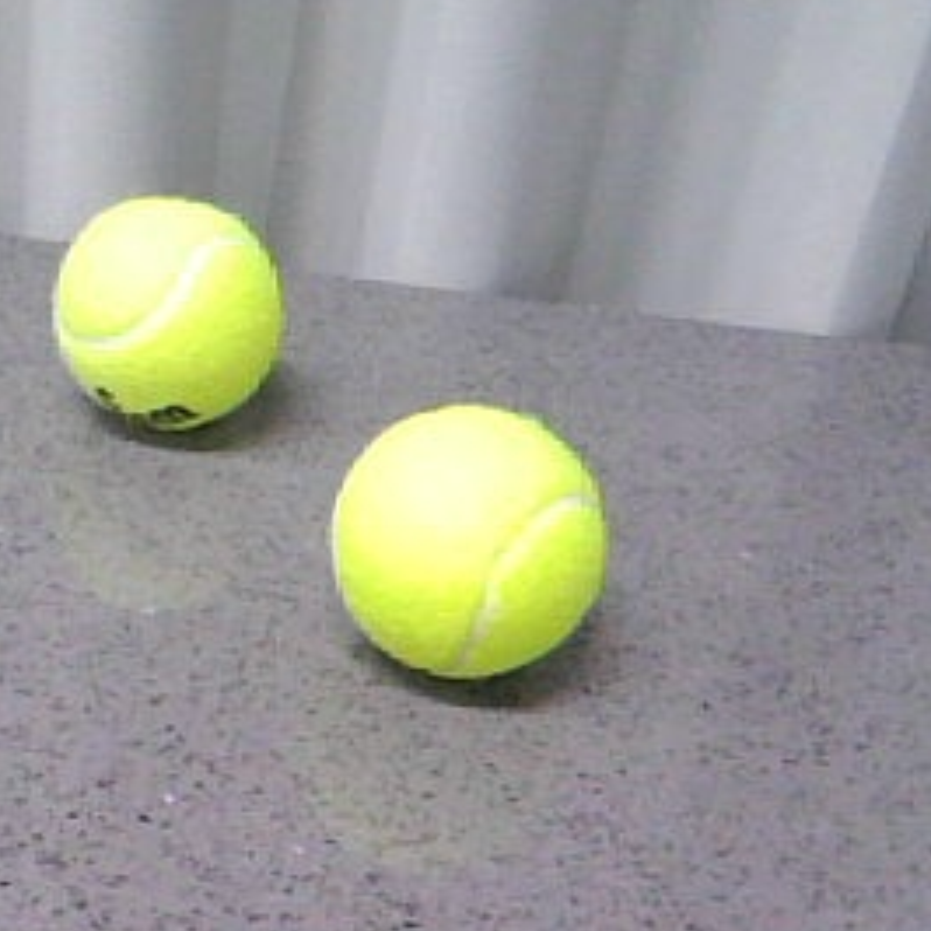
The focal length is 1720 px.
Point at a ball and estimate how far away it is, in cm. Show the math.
Pixel: (467, 540)
Edge pixels: (330, 542), (610, 542)
Size in the image = 610 − 330 = 280 px
Real size ≈ 6.6 cm
Depth = focal length × real size / size in the image = 1720 × 6.6 / 280 = 40.5 cm
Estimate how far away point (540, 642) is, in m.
0.409
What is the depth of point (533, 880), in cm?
36.9
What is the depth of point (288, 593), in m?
0.450
